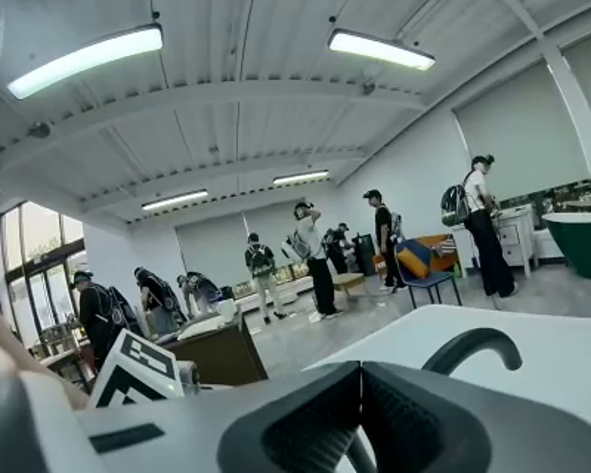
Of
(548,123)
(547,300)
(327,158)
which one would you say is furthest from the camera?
(327,158)

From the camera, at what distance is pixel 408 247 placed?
200.7 centimetres

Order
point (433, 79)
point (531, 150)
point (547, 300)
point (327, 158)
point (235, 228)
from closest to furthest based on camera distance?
point (547, 300)
point (531, 150)
point (433, 79)
point (327, 158)
point (235, 228)

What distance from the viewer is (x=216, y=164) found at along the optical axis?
3708 millimetres

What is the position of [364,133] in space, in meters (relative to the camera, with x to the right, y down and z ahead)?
(1.144, -1.872, 3.706)

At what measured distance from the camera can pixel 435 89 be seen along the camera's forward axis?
240.5 centimetres

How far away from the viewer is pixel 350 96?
7.615 feet

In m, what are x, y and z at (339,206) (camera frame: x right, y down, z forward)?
(1.090, -0.787, 5.674)

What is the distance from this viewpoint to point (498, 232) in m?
1.80

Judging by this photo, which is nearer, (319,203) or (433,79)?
(433,79)

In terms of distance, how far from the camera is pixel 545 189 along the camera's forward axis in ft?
5.11

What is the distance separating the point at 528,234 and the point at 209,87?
368.3 centimetres

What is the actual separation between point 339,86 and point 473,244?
2515mm

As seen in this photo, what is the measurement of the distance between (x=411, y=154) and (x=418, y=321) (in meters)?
3.53

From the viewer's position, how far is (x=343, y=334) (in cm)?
230.0

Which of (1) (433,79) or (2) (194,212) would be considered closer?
(1) (433,79)

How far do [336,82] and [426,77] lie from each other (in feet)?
4.04

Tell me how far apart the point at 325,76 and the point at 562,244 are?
298.8 centimetres

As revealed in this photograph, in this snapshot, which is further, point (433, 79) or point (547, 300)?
point (433, 79)

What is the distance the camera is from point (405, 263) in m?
1.92

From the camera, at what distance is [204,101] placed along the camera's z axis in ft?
6.52

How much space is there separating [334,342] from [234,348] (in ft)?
4.80

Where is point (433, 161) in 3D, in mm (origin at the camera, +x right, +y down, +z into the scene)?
(2147, -1261, 3042)
